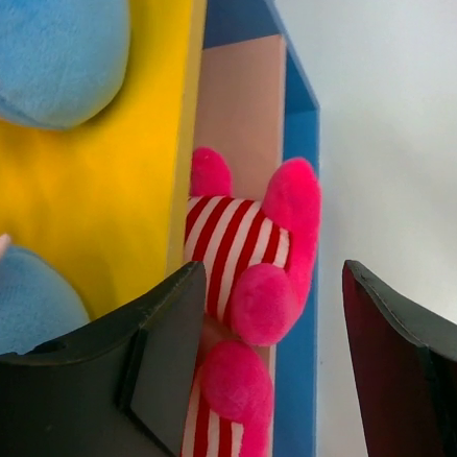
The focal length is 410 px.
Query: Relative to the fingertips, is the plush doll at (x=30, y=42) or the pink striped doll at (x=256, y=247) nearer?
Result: the pink striped doll
